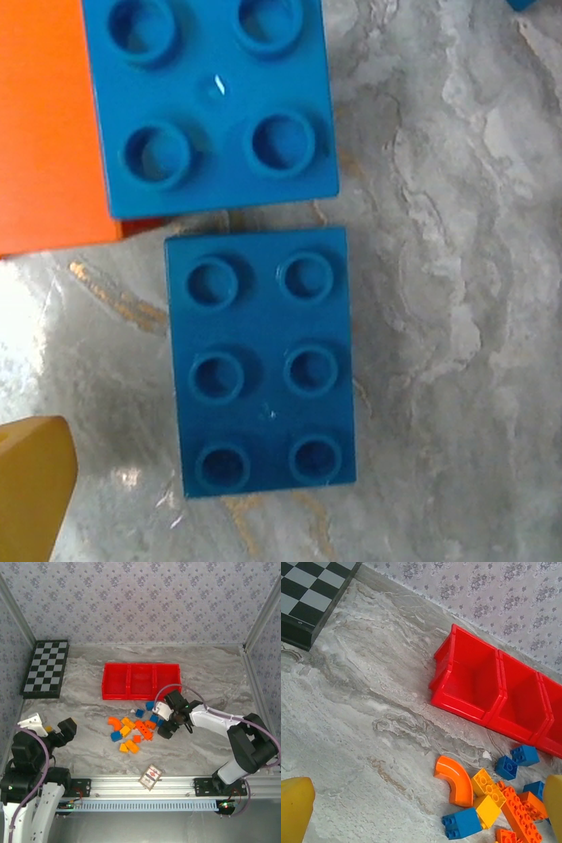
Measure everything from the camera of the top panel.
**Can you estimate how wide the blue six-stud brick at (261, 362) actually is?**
roughly 0.03 m

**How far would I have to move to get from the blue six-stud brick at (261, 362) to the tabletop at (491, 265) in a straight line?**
roughly 0.06 m

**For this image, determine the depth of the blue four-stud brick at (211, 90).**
roughly 0.07 m

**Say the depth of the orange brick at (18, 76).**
roughly 0.07 m

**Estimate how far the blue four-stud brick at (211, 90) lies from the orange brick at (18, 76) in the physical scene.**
roughly 0.03 m

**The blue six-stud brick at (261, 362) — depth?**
roughly 0.09 m

